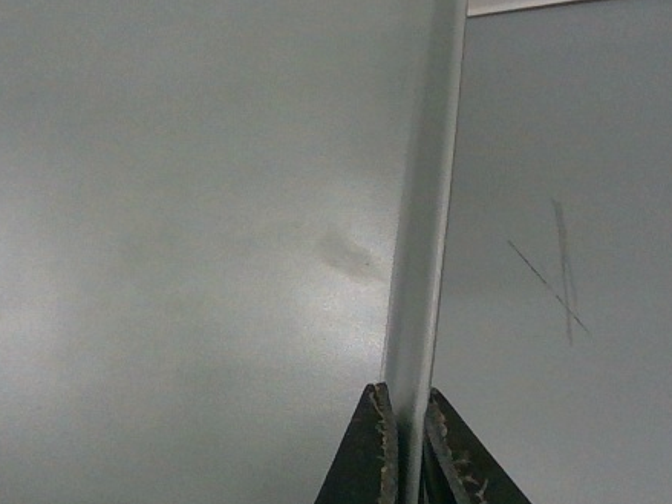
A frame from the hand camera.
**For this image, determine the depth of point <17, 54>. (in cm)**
~15.9 centimetres

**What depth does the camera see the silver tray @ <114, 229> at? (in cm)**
~12.9 centimetres

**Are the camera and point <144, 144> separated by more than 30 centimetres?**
nope

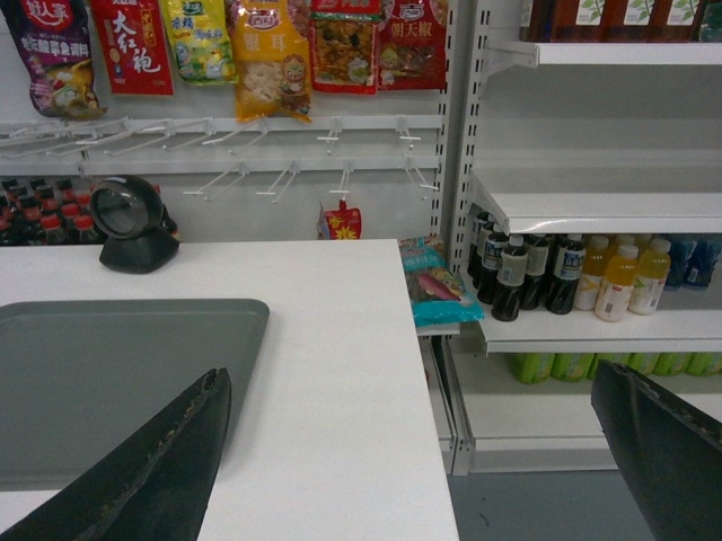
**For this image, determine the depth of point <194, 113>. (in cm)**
~103.0 centimetres

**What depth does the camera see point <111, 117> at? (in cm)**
~102.2 centimetres

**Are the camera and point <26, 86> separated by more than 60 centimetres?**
yep

